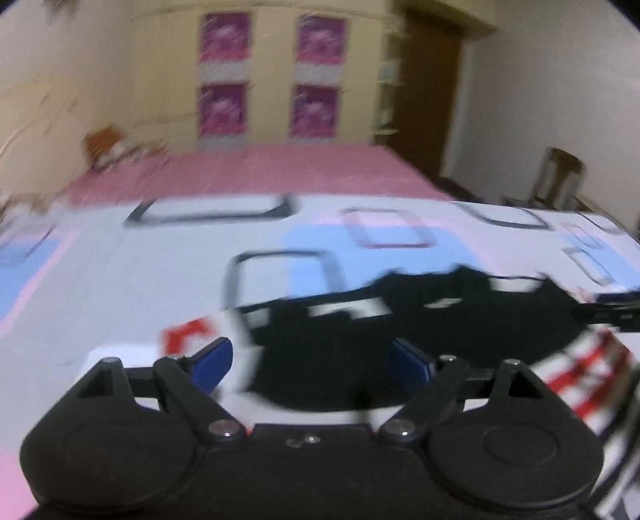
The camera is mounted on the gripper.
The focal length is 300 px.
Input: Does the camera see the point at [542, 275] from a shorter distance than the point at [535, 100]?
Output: Yes
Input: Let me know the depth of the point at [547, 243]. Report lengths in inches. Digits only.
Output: 16.8
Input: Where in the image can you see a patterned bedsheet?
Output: [120, 280]
